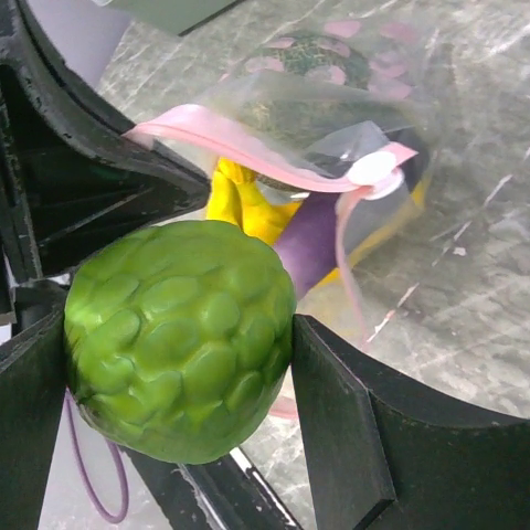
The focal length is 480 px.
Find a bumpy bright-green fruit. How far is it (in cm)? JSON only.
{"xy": [179, 308], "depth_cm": 12.2}
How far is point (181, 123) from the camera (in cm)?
16.6
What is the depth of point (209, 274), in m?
0.13
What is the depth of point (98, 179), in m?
0.17
